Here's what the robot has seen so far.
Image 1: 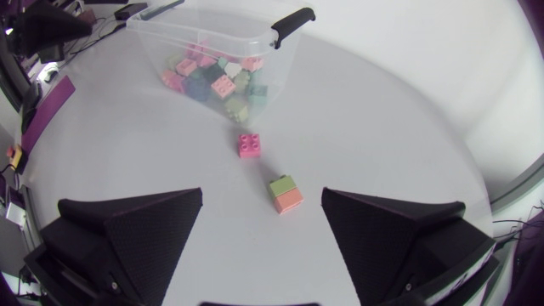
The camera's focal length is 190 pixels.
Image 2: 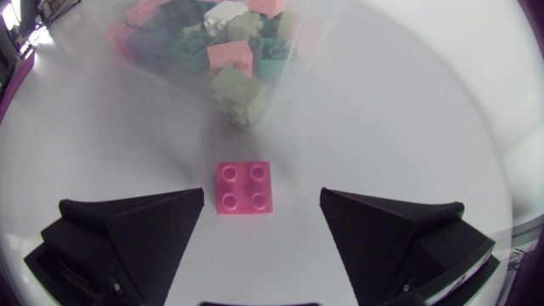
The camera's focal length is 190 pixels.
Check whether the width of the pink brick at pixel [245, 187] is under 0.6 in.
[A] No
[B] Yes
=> A
